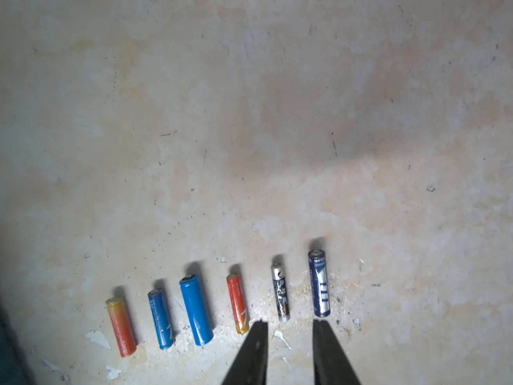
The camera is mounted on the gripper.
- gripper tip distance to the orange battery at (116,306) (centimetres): 14.6
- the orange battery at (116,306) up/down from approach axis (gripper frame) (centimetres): down: 5.3
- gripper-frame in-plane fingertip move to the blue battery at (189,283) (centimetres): left: 6.8, down: 3.8
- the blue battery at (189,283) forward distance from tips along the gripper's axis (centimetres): 6.5
